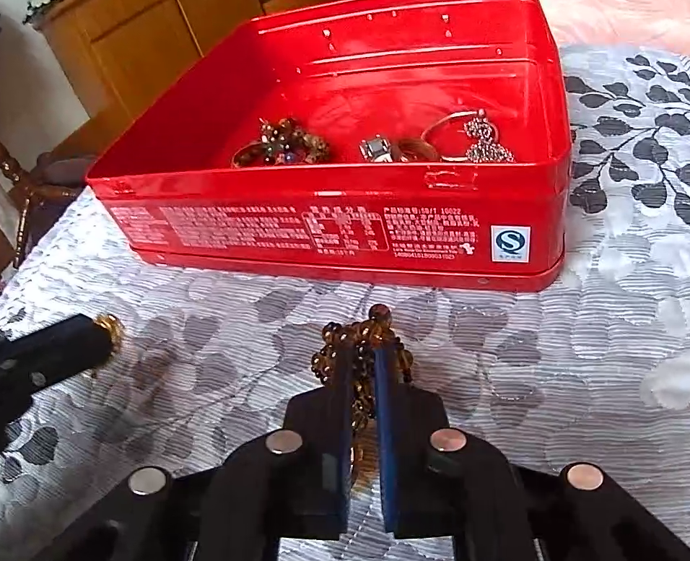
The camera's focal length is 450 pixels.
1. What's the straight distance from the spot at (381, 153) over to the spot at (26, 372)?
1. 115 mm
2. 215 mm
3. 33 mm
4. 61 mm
2.
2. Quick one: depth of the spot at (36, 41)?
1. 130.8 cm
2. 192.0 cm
1.
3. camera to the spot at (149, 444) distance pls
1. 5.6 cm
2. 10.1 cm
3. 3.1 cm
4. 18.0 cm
4.
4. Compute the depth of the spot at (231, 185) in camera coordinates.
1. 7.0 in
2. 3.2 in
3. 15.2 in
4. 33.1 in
1.
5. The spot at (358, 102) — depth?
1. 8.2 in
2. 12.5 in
2.
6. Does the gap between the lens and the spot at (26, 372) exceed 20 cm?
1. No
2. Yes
1.
